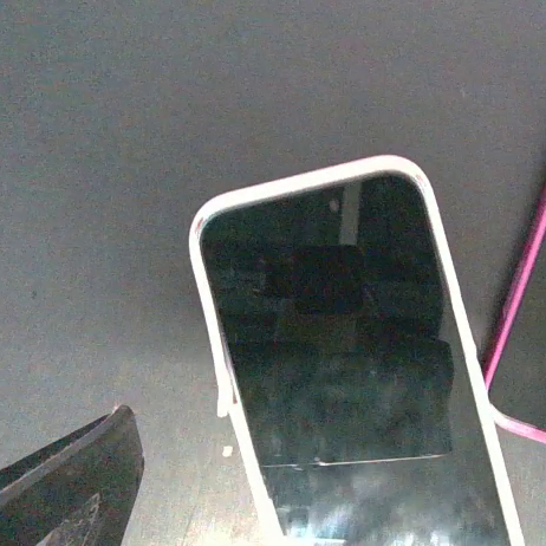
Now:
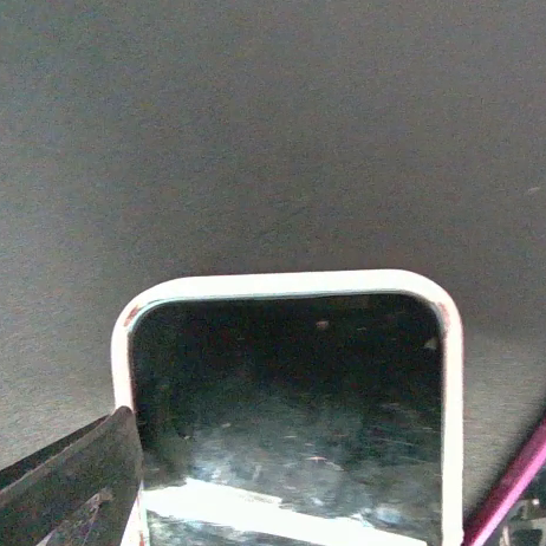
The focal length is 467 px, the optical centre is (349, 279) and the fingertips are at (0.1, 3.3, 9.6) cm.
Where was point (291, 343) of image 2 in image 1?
[315, 222]
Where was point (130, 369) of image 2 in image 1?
[206, 270]
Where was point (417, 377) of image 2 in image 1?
[413, 232]
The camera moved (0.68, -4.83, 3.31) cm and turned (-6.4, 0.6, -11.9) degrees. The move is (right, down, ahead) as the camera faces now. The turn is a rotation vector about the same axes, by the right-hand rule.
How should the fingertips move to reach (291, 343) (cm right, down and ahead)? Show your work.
Same point in image 1: (315, 222)
Lens distortion: small
Corrected for the turn = (315, 222) rotated by (6.4, -0.6, 11.9) degrees = (328, 162)
Disparity in y = 162 - 343 = -181 px
Pixels from centre = 162 - 279 = -117 px
Depth = (focal length * move down - pixels from centre * move ahead) / disparity = (467 * (-4.83) - (-117) * 3.31) / (-181) = (-2255.61 - (-387.27)) / (-181) = -1868.34 / (-181) = 10.3 cm
Right of the camera = (x - centre x) * depth / focal length = (291 - 349) * 10.3 / 467 = -1.3 cm
Down from the camera = (y - centre y) * depth / focal length = (343 - 279) * 10.3 / 467 = 1.4 cm
Offset = (right, down, depth) - fingertips = (-1.3, 1.4, 10.3) - (0.1, 3.3, 9.6) = (-1.4, -1.9, 0.7) cm
Between the fingers? maybe
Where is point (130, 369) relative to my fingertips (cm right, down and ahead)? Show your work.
Same point in image 1: (206, 270)
Lens distortion: small
Corrected for the turn = (206, 270) rotated by (6.4, -0.6, 11.9) degrees = (209, 187)
Disparity in y = 187 - 369 = -182 px
Pixels from centre = 187 - 279 = -92 px
Depth = (focal length * move down - pixels from centre * move ahead) / disparity = (467 * (-4.83) - (-92) * 3.31) / (-182) = (-2255.61 - (-304.52)) / (-182) = -1951.09 / (-182) = 10.7 cm
Right of the camera = (x - centre x) * depth / focal length = (130 - 349) * 10.7 / 467 = -5.0 cm
Down from the camera = (y - centre y) * depth / focal length = (369 - 279) * 10.7 / 467 = 2.1 cm
Offset = (right, down, depth) - fingertips = (-5.0, 2.1, 10.7) - (0.1, 3.3, 9.6) = (-5.1, -1.2, 1.1) cm
Between the fingers? no
